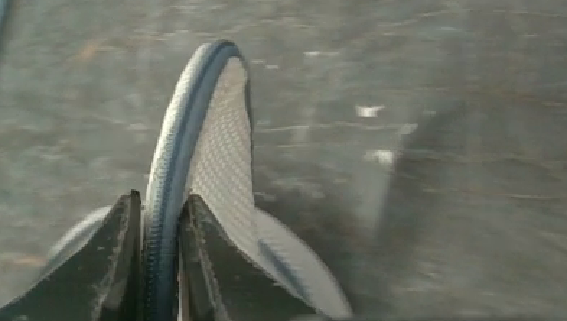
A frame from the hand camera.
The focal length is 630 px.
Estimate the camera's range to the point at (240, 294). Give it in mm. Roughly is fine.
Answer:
about 88 mm
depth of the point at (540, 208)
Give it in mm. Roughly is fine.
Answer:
about 289 mm
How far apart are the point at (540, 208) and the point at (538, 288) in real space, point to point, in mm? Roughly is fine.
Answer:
about 34 mm
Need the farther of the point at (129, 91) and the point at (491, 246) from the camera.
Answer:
the point at (129, 91)
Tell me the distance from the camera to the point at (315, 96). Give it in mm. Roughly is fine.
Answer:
about 348 mm
